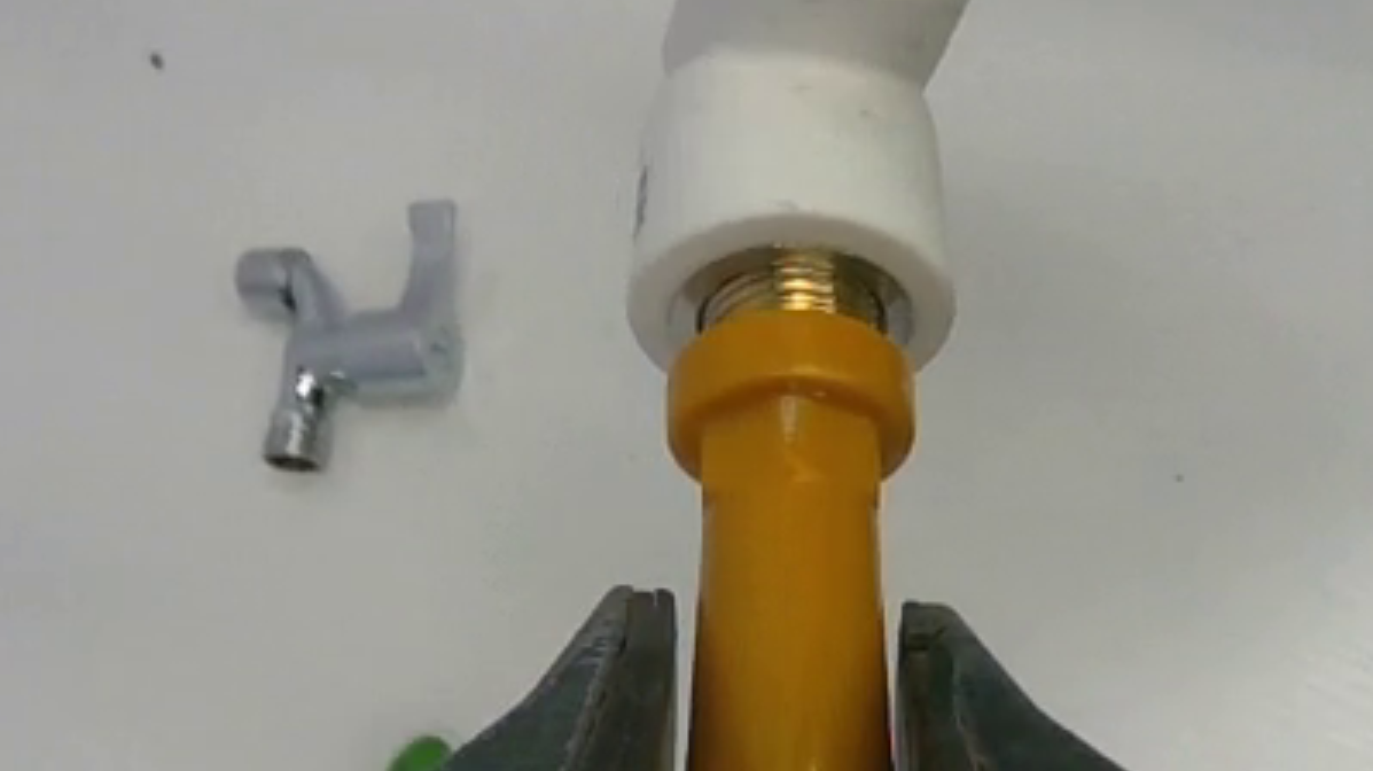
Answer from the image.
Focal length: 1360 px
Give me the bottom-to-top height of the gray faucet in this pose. It stands 26 mm high.
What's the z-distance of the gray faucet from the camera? About 425 mm from the camera.
